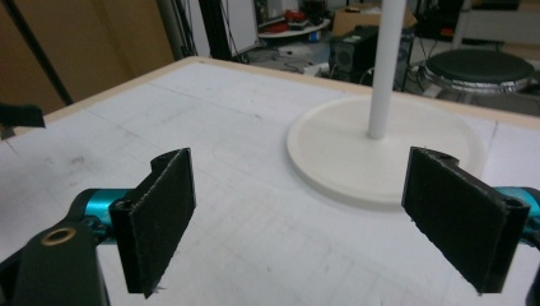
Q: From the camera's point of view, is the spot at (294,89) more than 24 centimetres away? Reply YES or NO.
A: YES.
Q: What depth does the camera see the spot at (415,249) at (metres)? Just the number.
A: 0.213
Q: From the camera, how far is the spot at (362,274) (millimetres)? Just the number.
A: 203
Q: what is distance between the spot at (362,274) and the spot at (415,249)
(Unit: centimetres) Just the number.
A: 4.9
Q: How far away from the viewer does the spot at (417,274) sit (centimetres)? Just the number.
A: 19.8
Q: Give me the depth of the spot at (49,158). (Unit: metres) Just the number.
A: 0.388
